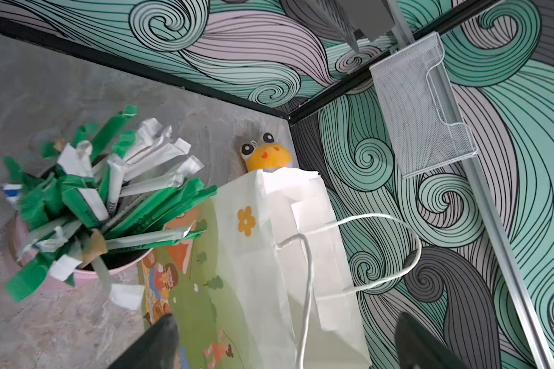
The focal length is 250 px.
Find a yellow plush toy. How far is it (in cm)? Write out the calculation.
Pixel: (268, 155)
Endpoints: (245, 161), (282, 146)
Span in pixels = √((282 − 245)² + (161 − 146)²) = 40 px
Actual span ≈ 9.0 cm
Depth = focal length × actual span ÷ span in pixels = 250 × 9.0 ÷ 40 = 56.2 cm
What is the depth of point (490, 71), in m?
0.570
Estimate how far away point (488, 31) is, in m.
0.569
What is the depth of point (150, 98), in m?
0.468
